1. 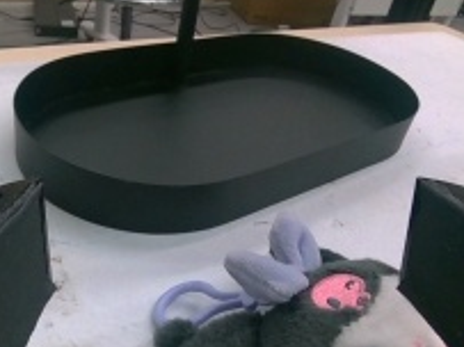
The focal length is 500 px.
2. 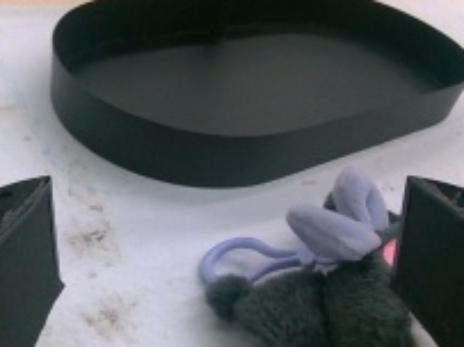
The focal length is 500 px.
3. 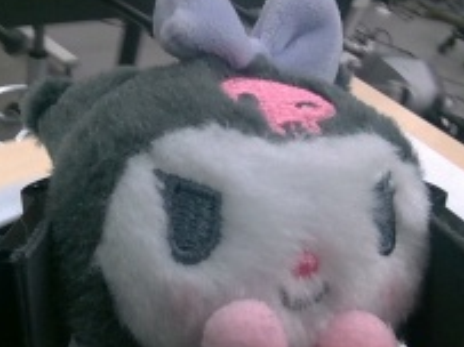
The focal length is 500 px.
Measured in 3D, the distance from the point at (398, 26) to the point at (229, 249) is 3857mm.
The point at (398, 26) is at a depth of 3611mm.
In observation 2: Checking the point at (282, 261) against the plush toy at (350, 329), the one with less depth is the plush toy at (350, 329).
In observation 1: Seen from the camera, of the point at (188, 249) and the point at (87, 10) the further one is the point at (87, 10).
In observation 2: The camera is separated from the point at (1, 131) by 231mm.
